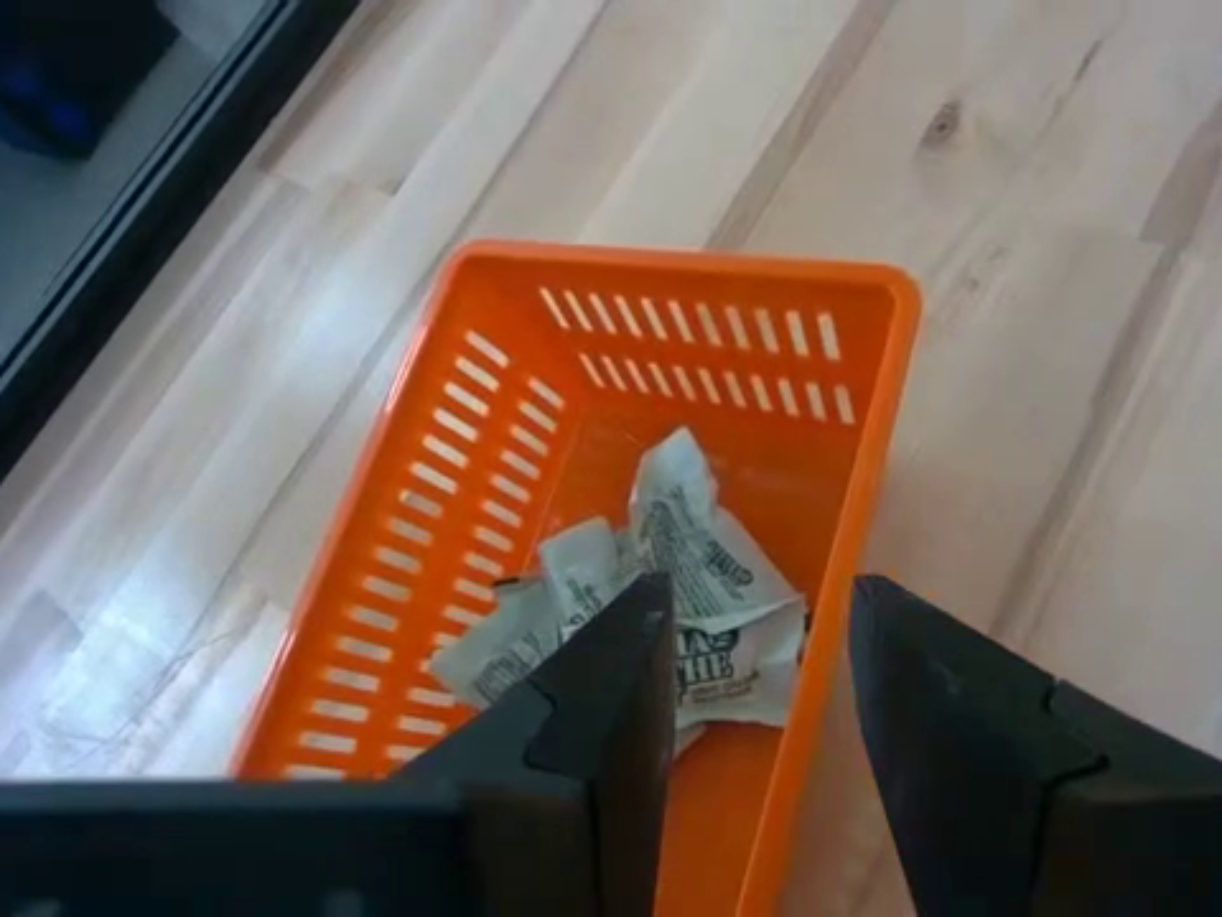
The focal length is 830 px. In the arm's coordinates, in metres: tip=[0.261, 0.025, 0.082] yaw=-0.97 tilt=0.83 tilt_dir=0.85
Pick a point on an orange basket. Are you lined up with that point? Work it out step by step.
Orange basket: at (589, 347)
Spot straight below the gripper: (800, 657)
Error right in the picture ≈ -0.053 m
Error up in the picture ≈ 0.089 m
Picture right, in the arm's axes = (cos(yaw), sin(yaw)) = (cos(-0.97), sin(-0.97)) = (0.565, -0.825)
Picture up, in the arm's axes = (-sin(yaw), cos(yaw)) = (0.825, 0.565)
Move = error right × picture right + error up × picture up = -0.053 × (0.565, -0.825) + 0.089 × (0.825, 0.565) = (0.043, 0.094) m
New position = tip + move = (0.261, 0.025) + (0.043, 0.094) = (0.304, 0.119) m
Distance to move = √(0.043² + 0.094²) = 0.103 m
Lined up (within 0.02 m)? 0.103 ≥ 0.02, so no
